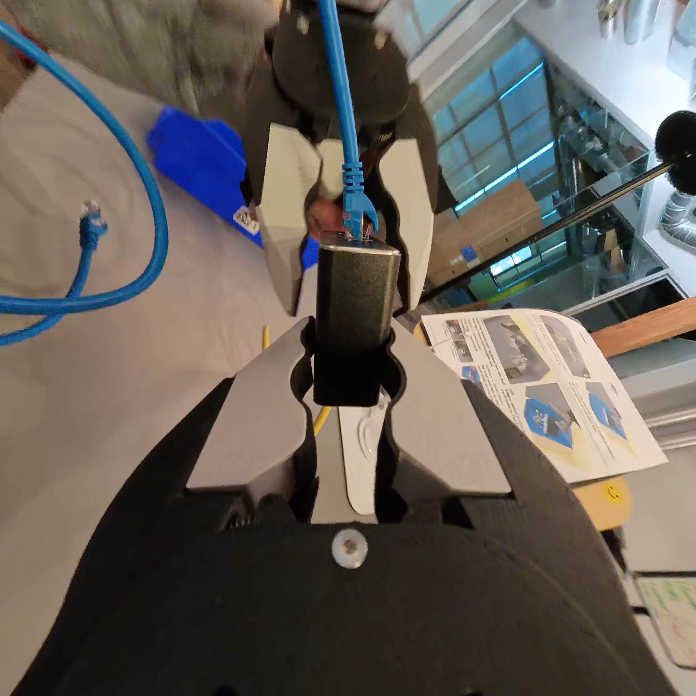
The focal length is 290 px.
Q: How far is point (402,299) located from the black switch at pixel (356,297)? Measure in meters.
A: Around 0.076 meters.
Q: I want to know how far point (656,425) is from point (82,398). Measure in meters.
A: Around 4.673 meters.
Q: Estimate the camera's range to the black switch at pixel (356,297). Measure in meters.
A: It's roughly 0.101 meters from the lens.
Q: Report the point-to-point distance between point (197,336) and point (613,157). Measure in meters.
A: Around 5.819 meters.
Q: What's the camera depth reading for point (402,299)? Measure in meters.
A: 0.170 meters, roughly.
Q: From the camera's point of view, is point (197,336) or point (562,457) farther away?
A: I think point (562,457).
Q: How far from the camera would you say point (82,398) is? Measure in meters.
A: About 0.241 meters from the camera.
